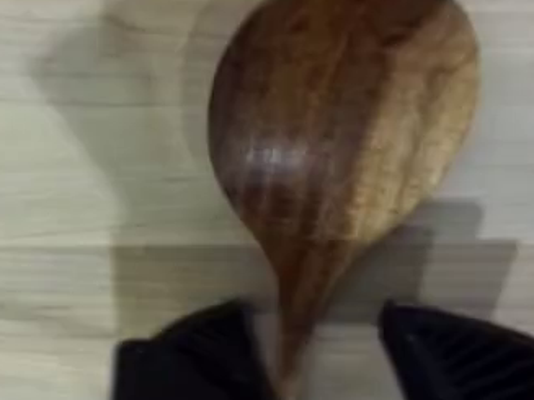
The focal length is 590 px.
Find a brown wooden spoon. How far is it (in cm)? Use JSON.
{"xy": [345, 85], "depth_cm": 15.8}
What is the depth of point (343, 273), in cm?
20.2
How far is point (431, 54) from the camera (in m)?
0.15
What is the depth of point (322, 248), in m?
0.18
